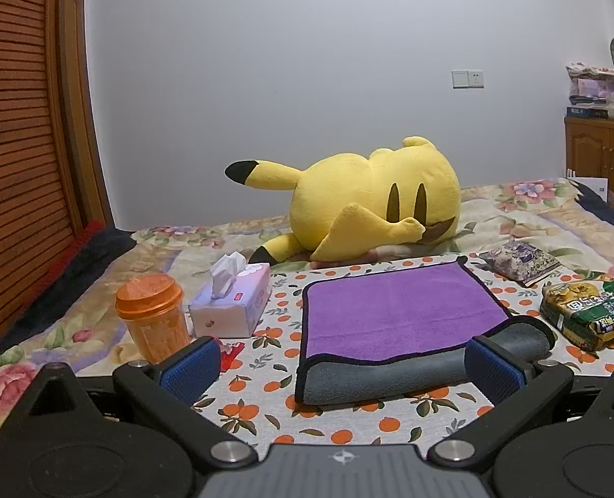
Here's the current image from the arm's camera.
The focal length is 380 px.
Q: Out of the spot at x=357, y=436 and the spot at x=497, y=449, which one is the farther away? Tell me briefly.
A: the spot at x=357, y=436
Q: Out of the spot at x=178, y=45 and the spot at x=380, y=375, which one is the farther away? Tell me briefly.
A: the spot at x=178, y=45
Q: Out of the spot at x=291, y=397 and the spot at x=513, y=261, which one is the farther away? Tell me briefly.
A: the spot at x=513, y=261
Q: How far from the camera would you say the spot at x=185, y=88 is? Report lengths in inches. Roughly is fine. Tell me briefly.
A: The spot at x=185, y=88 sits about 69 inches away.
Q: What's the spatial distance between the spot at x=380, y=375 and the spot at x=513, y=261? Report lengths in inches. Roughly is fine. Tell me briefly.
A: approx 14 inches
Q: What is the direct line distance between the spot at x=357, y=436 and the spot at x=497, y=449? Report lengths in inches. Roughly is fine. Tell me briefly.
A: I'd say 12 inches.
